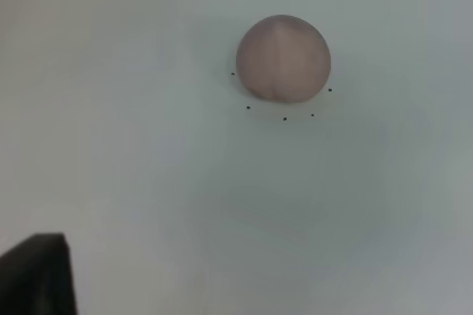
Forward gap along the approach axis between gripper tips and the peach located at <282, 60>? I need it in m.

about 0.339 m

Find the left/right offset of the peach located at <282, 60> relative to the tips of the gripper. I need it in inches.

left 0.4 in

